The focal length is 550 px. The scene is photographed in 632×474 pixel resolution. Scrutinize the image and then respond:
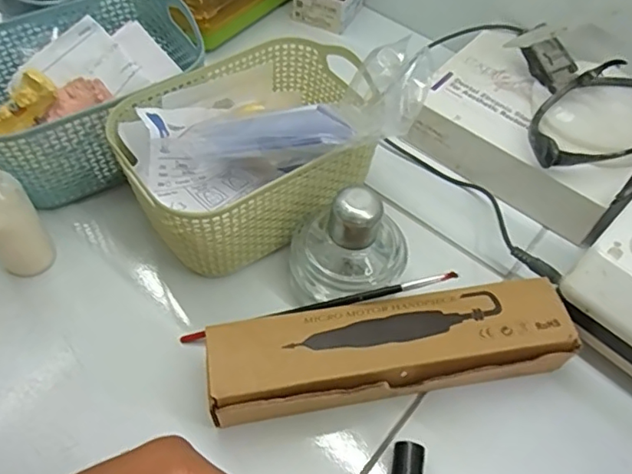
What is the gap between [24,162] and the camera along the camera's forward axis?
35.7cm

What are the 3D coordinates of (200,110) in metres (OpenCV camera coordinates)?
(-0.083, -0.091, 0.397)

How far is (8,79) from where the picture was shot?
42.4 centimetres

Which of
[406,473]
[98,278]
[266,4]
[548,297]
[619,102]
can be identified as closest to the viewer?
[406,473]

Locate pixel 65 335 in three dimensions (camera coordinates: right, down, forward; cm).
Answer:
(-15.7, 6.2, 34.8)

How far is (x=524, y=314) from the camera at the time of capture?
33.0 centimetres

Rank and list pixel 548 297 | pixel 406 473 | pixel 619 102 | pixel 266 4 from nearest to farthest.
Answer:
pixel 406 473 → pixel 548 297 → pixel 619 102 → pixel 266 4

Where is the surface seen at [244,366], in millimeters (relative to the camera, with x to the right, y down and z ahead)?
(-40, 72, 308)

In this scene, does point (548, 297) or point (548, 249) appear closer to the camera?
point (548, 297)

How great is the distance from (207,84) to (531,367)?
0.281 metres

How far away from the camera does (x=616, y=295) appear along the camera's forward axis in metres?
0.317

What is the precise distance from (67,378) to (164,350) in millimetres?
58

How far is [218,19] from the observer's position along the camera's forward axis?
1.615 ft

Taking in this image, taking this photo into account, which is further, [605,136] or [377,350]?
[605,136]

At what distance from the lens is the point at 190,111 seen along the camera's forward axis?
1.289ft

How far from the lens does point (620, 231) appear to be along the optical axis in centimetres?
33.3

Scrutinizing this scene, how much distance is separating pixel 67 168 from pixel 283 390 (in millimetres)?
215

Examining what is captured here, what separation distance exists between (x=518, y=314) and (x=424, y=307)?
0.056 m

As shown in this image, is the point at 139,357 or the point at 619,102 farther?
the point at 619,102

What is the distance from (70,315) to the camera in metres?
0.357

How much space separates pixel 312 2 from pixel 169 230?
1.012 ft

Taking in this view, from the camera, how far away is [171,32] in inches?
17.63

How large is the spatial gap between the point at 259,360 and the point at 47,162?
196 millimetres
